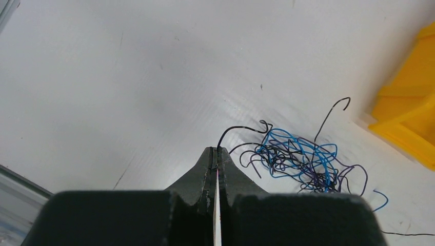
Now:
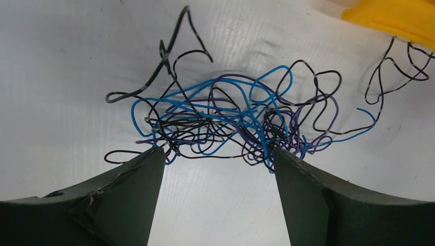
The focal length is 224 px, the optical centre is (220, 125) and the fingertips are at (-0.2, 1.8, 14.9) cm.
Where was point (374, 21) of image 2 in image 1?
[386, 134]
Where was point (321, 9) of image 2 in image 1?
[356, 122]
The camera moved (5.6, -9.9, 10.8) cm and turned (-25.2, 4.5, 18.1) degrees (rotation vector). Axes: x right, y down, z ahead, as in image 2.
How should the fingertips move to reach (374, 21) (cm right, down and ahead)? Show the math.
Match in image 1: (386, 134)
Lens distortion: small
With the camera's turn undone = (386, 134) rotated by (25.2, -4.5, -18.1) degrees = (358, -22)
Disparity in y = -22 − 21 = -43 px
Pixels from centre = -22 − 125 = -147 px
Depth = (focal length × move down − pixels from centre × move ahead) ÷ disparity = (224 × (-9.9) − (-147) × 10.8) ÷ (-43) = (-2217.6 − (-1587.6)) ÷ (-43) = -630 ÷ (-43) = 14.7 cm
Right of the camera ≈ 10.3 cm
Down from the camera ≈ -6.9 cm
From the fingertips = (right, down, depth) − fingertips = (10.3, -6.9, 14.7) − (-0.2, 1.8, 14.9) = (10.5, -8.7, -0.2) cm
Between the fingers? no
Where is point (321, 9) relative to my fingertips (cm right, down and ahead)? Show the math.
Match in image 1: (356, 122)
Lens distortion: small
With the camera's turn undone = (356, 122) rotated by (25.2, -4.5, -18.1) degrees = (327, -27)
Disparity in y = -27 − 9 = -36 px
Pixels from centre = -27 − 125 = -152 px
Depth = (focal length × move down − pixels from centre × move ahead) ÷ disparity = (224 × (-9.9) − (-152) × 10.8) ÷ (-36) = (-2217.6 − (-1641.6)) ÷ (-36) = -576 ÷ (-36) = 16.0 cm
Right of the camera ≈ 7.4 cm
Down from the camera ≈ -8.4 cm
From the fingertips = (right, down, depth) − fingertips = (7.4, -8.4, 16.0) − (-0.2, 1.8, 14.9) = (7.6, -10.2, 1.1) cm
Between the fingers? no
